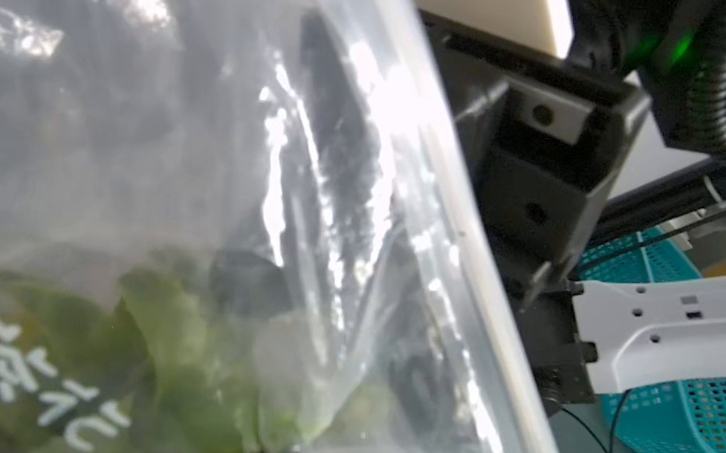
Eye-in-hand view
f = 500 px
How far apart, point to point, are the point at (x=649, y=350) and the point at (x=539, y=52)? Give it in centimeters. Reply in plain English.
The actual distance between the point at (x=649, y=350) and the point at (x=539, y=52) is close to 31.0cm.

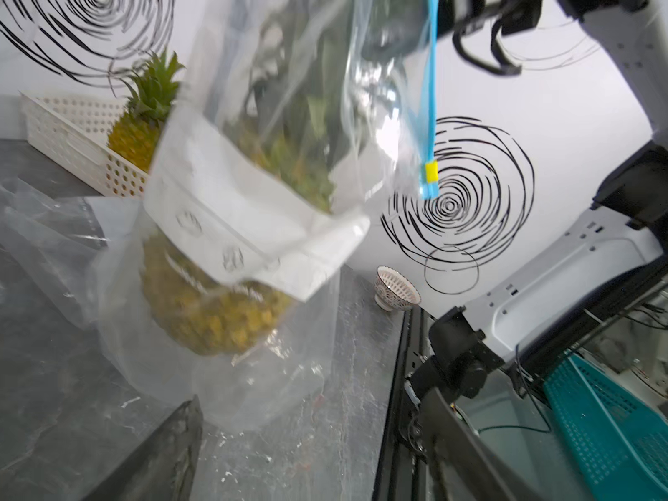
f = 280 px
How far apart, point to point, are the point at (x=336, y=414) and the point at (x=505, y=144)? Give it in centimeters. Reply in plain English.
The actual distance between the point at (x=336, y=414) and the point at (x=505, y=144) is close to 58.9cm.

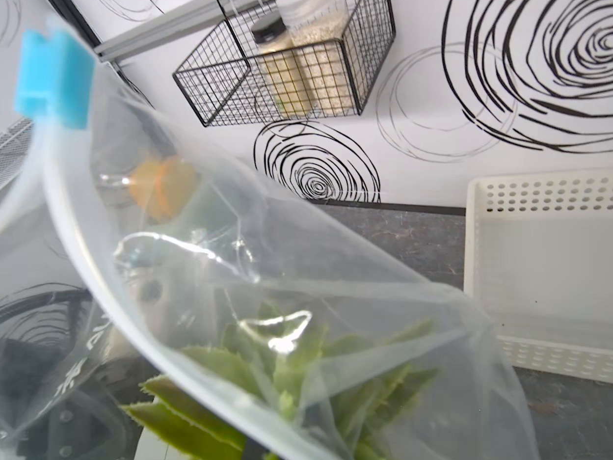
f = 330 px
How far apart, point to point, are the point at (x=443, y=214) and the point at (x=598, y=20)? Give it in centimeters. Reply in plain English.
The actual distance between the point at (x=443, y=214) and the point at (x=598, y=20) is close to 31.0cm.

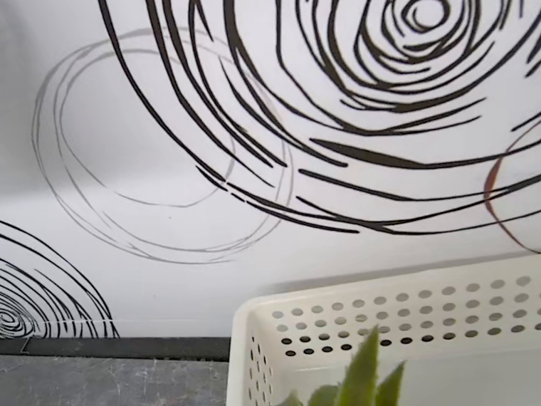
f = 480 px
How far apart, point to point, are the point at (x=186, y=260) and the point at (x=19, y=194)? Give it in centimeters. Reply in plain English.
The actual distance between the point at (x=186, y=260) and the point at (x=19, y=194) is close to 15.5cm.

